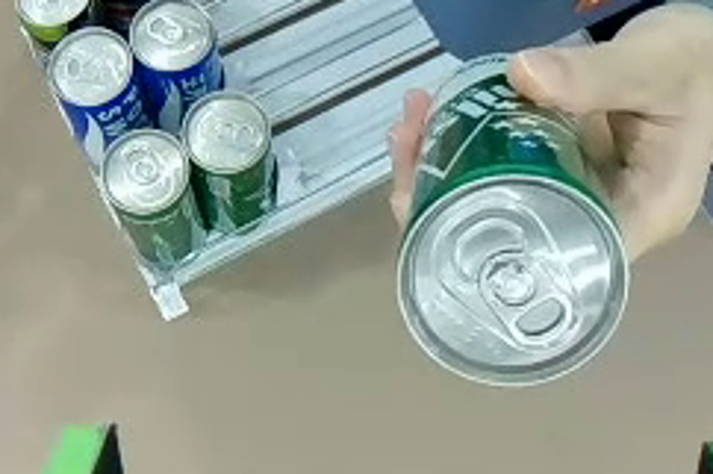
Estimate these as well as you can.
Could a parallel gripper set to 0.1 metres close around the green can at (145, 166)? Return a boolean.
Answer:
true
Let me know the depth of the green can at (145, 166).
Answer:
Roughly 0.595 metres.
